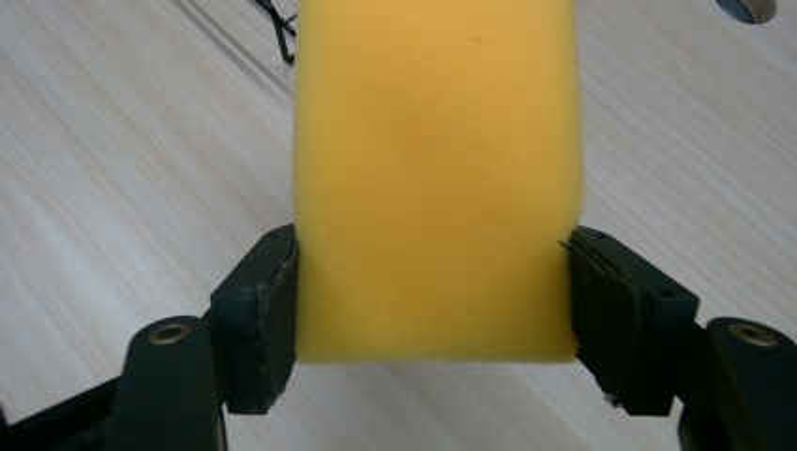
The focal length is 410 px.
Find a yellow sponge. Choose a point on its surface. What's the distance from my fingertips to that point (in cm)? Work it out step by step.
Where the fingertips would meet: pixel (430, 249), depth ~ 11.2 cm
Yellow sponge: pixel (438, 175), depth ~ 9.3 cm
Forward = object depth - fingertip depth = 9.3 - 11.2 = -1.9 cm
Right of the fingertips ~ 0.0 cm
Down from the fingertips ~ -1.8 cm
Straight-line distance = sqrt(forward**2 + right**2 + down**2) = sqrt((-1.9)**2 + 0.0**2 + (-1.8)**2) = 2.6 cm
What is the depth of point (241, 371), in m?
0.069
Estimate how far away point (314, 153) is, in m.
0.094
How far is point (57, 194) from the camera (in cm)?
21.4
